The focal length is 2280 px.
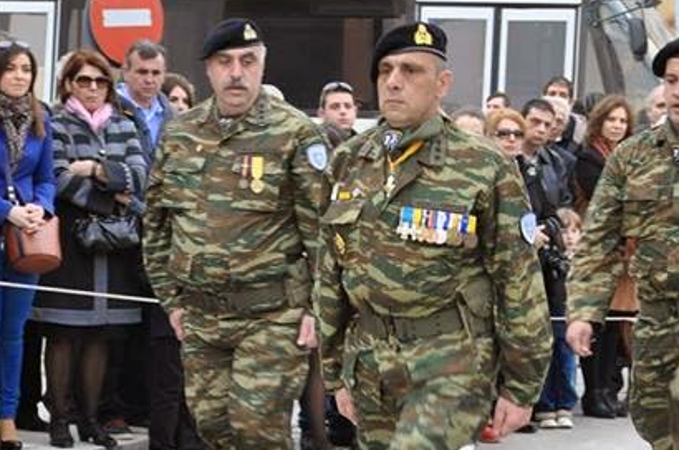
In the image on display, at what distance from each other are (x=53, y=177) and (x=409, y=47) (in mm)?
4059

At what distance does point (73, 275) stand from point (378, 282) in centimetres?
405

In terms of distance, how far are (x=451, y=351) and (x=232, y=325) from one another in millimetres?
1561

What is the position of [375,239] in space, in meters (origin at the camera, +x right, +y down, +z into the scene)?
(0.11, 0.04, 7.03)

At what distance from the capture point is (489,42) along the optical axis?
1841cm

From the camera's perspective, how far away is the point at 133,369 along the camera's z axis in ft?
37.8

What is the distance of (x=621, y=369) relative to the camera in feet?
45.4

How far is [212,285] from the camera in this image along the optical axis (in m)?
8.31

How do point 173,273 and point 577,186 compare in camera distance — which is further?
point 577,186

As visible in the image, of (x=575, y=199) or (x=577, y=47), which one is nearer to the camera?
(x=575, y=199)

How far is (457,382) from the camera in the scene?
6.90 m

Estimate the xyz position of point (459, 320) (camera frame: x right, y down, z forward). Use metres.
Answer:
(0.37, 0.29, 6.97)

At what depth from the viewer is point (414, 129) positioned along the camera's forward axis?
276 inches

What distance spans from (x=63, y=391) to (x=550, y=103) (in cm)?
390

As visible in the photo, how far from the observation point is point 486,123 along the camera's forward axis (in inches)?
497

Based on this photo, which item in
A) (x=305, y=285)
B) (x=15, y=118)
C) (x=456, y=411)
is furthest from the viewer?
(x=15, y=118)

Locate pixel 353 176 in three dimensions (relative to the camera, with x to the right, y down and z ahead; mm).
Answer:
(44, -154, 7188)

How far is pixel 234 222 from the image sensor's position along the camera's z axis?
327 inches

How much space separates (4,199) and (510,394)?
4.16m

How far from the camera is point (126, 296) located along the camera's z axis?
1079cm

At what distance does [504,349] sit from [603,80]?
11.4m

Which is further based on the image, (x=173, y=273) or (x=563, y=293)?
(x=563, y=293)

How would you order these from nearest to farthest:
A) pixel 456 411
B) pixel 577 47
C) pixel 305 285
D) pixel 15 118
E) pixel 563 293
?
pixel 456 411 < pixel 305 285 < pixel 15 118 < pixel 563 293 < pixel 577 47
